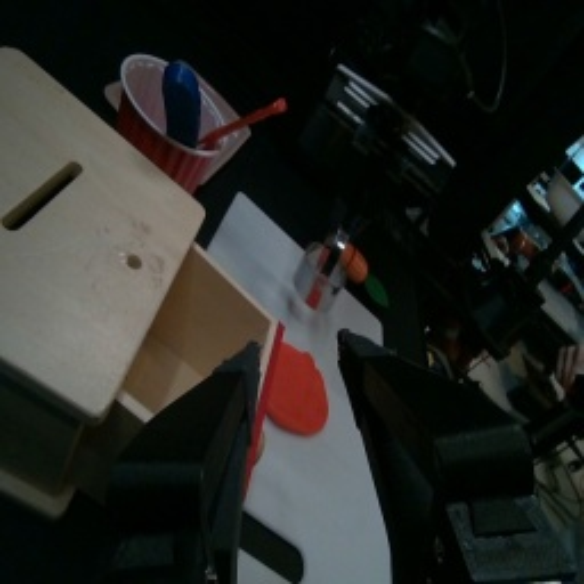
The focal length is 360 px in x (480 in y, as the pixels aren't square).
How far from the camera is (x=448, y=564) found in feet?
0.241

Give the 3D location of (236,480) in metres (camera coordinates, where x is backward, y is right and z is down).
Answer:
(-0.109, -0.018, 0.042)

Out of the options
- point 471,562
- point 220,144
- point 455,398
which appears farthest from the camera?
point 220,144

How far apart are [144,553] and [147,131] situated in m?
0.255

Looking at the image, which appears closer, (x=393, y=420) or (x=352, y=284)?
(x=393, y=420)

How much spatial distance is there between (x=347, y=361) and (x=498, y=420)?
6.1 cm

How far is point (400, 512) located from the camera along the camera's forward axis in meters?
0.104

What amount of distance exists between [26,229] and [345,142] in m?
0.520

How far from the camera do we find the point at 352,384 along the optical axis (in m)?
0.131

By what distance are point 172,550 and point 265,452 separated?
0.796 feet

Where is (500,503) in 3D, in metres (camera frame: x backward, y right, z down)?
(-0.073, 0.043, 0.032)

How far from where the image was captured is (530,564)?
6.5 centimetres

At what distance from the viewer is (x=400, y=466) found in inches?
4.39

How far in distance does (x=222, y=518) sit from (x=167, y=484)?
0.039 meters

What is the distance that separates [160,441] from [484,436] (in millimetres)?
70

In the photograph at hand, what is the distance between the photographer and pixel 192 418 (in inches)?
3.40

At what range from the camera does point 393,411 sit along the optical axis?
9.6cm

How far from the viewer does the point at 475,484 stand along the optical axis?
0.073 metres

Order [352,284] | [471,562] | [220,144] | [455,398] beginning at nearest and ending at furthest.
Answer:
[471,562]
[455,398]
[220,144]
[352,284]

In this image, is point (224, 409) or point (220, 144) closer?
point (224, 409)

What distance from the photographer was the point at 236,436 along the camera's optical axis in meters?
0.100

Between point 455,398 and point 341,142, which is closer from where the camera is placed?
point 455,398

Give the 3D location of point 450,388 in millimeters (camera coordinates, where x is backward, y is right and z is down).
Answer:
(-93, 41, 18)
